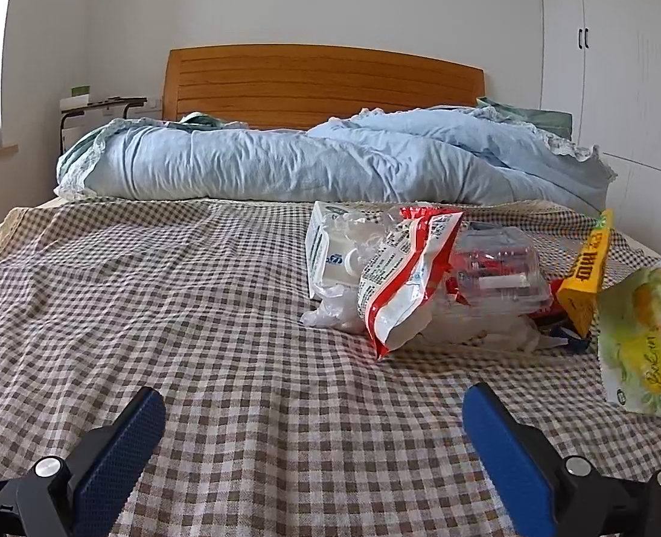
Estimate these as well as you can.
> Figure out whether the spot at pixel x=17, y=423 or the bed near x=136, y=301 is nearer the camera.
The spot at pixel x=17, y=423, I think.
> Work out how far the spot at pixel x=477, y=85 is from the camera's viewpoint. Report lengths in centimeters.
About 182.5 centimeters from the camera.
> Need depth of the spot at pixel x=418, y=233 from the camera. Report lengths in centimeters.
32.0 centimeters or so.
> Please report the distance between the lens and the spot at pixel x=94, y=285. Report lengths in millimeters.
The depth is 365 millimeters.
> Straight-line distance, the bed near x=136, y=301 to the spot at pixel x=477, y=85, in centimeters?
roughly 210.8 centimeters
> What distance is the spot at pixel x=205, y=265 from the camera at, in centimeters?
Maybe 42.9 centimeters.
